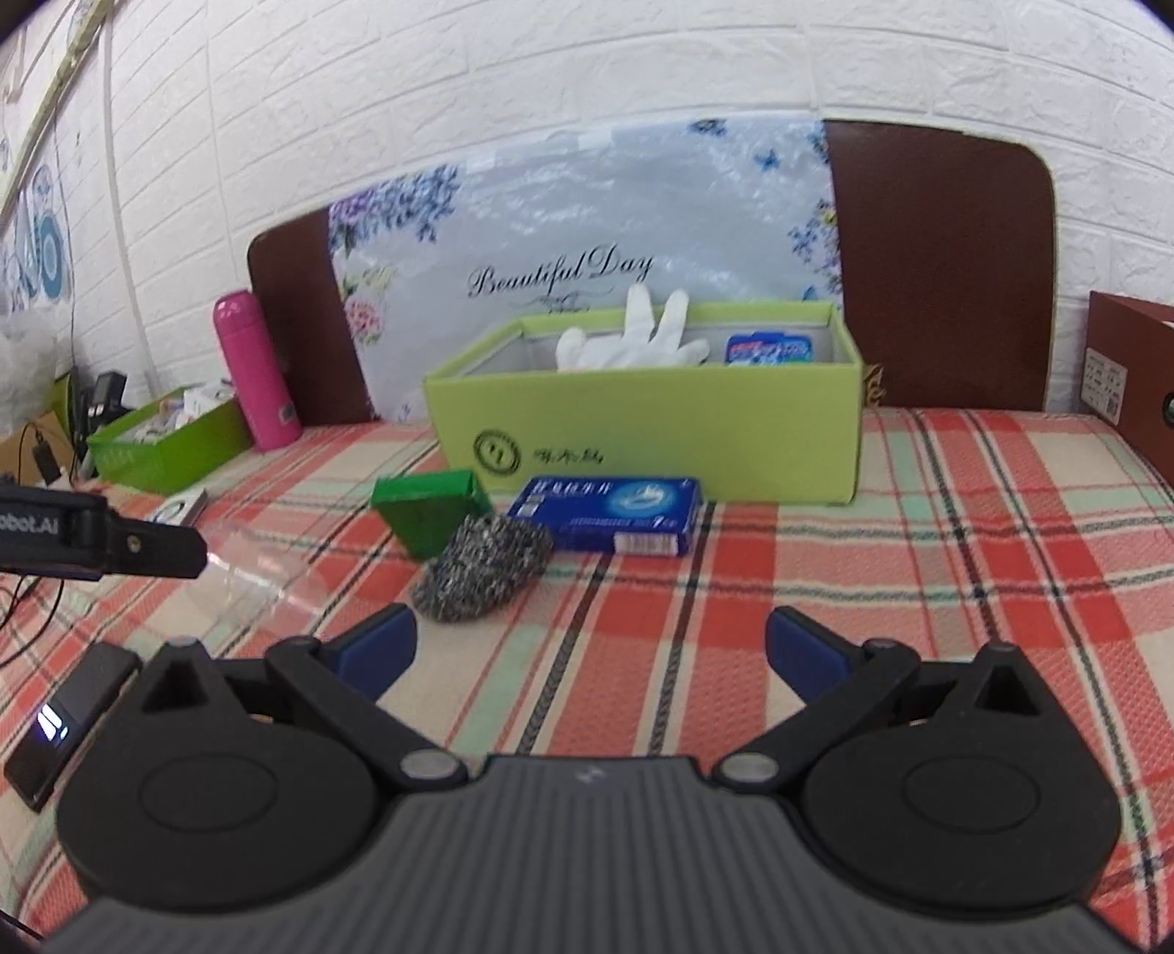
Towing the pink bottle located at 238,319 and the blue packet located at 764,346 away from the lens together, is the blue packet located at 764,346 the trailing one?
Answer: Yes
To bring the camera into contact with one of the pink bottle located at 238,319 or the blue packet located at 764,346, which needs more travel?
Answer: The pink bottle
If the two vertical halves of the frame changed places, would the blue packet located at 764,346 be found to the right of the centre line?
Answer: No
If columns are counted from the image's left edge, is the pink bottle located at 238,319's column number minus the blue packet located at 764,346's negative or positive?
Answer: Negative
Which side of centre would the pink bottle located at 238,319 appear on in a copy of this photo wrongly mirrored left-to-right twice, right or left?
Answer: Left
